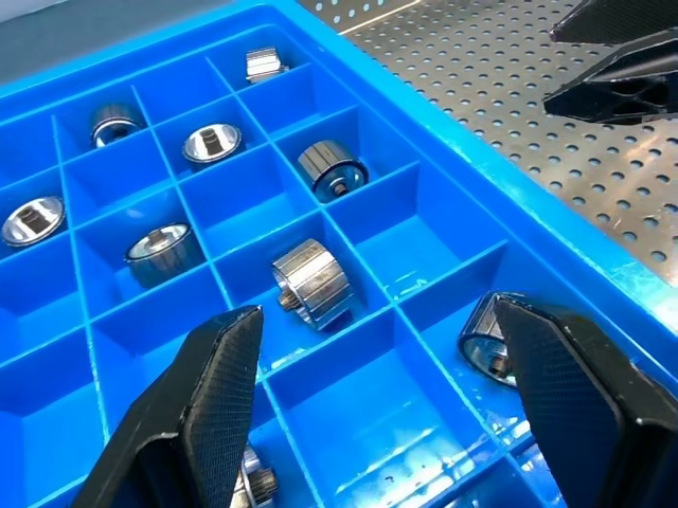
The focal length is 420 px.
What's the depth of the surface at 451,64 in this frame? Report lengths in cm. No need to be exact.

Close to 32cm.

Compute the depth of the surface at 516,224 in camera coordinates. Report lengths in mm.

I'd estimate 147mm.

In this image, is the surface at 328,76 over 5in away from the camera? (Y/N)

Y.

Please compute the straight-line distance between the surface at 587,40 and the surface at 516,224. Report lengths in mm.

They're about 125mm apart.

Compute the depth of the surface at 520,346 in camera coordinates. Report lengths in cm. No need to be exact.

The camera is 9cm from the surface at 520,346.

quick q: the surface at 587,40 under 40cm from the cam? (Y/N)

Y.

